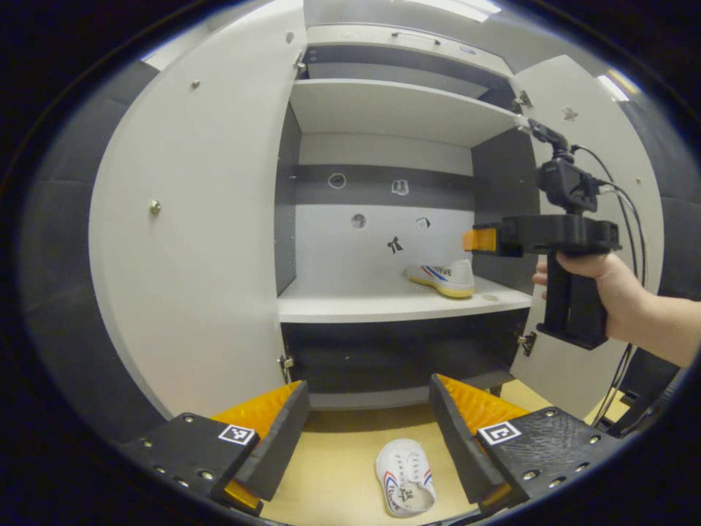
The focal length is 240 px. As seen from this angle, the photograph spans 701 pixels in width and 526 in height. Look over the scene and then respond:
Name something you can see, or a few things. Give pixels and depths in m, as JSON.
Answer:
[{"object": "stickers", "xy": [394, 245], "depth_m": 0.596}, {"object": "shoe cabinet", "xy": [399, 117], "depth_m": 0.445}]

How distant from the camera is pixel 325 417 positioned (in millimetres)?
409

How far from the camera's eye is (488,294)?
1.320ft

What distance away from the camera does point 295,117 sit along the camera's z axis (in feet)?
1.457

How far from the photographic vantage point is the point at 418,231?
595 mm

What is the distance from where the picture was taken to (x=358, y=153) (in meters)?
0.549

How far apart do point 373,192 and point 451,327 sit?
19.14 inches

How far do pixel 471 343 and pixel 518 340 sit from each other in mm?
185

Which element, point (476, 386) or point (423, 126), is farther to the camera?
point (423, 126)

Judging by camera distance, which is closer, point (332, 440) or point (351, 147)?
point (332, 440)

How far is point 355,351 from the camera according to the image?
0.545 meters

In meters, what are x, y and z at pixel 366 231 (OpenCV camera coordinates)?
(0.039, -0.089, 0.584)

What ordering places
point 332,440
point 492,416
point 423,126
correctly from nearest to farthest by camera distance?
point 492,416 < point 332,440 < point 423,126

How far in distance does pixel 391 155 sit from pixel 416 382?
0.624 metres

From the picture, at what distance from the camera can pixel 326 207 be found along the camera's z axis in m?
0.566

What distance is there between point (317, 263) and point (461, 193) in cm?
46.0

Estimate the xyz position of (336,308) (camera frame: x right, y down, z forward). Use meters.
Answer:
(-0.022, 0.081, 0.358)

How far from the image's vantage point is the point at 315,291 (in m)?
0.463
